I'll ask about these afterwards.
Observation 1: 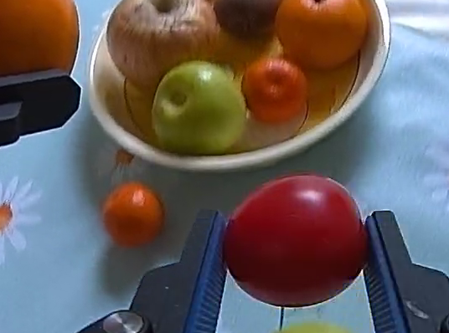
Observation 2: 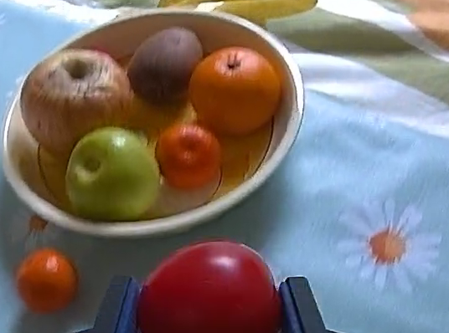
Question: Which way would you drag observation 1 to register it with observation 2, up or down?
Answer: down

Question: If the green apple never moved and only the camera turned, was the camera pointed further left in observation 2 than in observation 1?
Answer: no

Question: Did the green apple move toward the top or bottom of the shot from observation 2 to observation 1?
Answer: top

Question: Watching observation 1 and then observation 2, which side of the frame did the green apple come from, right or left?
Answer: right

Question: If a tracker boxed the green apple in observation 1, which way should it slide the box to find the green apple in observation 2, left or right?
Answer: left

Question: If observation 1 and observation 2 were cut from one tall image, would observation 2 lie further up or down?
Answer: up

